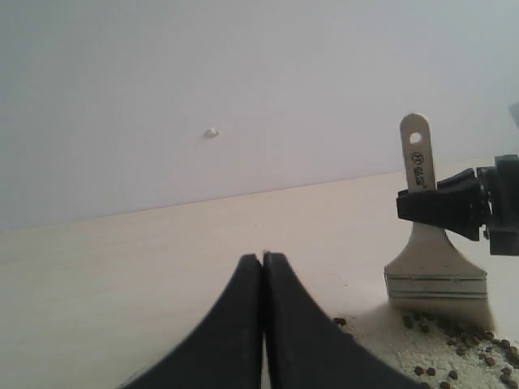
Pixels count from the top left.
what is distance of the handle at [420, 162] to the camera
33.9 cm
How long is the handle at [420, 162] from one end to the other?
7.0 cm
